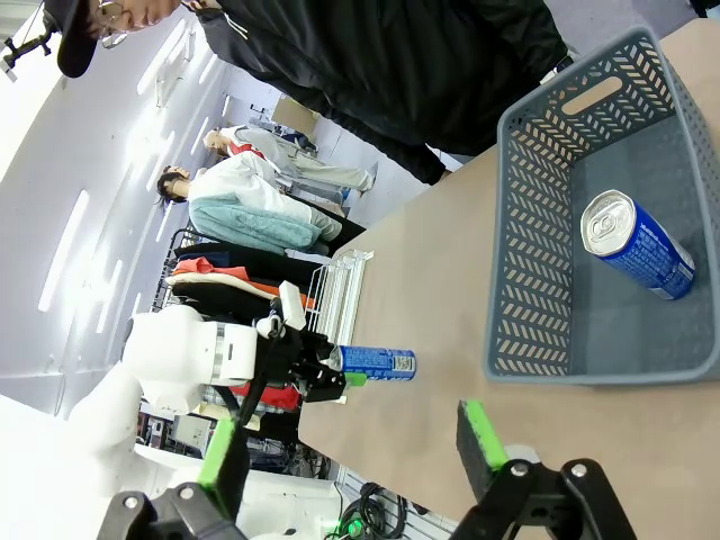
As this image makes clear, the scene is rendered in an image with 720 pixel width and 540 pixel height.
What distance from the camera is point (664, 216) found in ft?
1.139

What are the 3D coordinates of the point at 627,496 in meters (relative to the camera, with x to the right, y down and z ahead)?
(0.276, 0.216, 0.308)

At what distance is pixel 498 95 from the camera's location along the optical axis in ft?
2.074

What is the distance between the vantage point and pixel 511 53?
1.889 feet

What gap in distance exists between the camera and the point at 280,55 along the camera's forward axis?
1.999 feet

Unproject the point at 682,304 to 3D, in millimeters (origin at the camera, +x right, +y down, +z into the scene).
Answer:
(317, 21, 306)

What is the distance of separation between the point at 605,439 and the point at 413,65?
0.588 m

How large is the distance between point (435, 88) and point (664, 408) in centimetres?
56.3

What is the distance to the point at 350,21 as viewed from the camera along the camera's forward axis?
0.537 m

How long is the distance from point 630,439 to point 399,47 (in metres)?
0.615

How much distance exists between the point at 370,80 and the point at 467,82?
0.160 metres

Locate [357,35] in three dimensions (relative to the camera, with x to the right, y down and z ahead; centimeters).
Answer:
(0.5, -37.8, 55.1)

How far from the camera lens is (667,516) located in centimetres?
24.8

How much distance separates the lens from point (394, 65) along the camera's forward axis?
589mm

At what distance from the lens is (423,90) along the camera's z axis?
24.46 inches

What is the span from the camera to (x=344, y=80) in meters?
0.617
